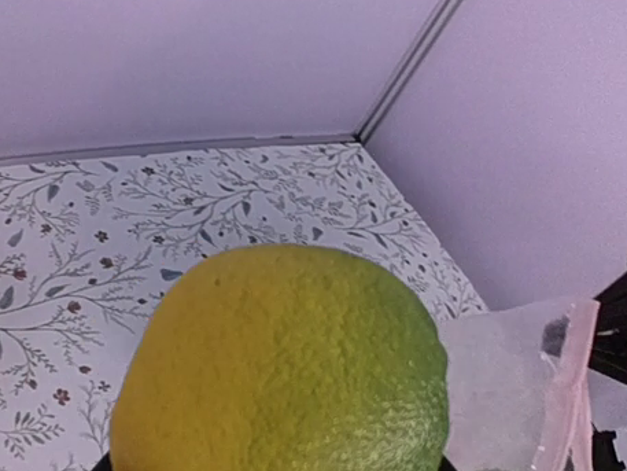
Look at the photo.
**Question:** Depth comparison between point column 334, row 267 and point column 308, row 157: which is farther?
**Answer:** point column 308, row 157

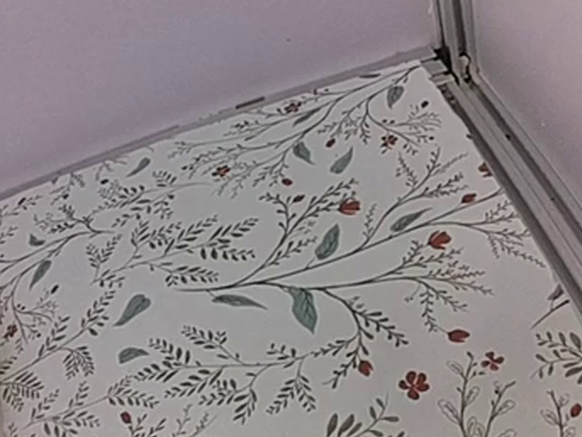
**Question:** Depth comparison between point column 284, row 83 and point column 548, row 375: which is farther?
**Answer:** point column 284, row 83

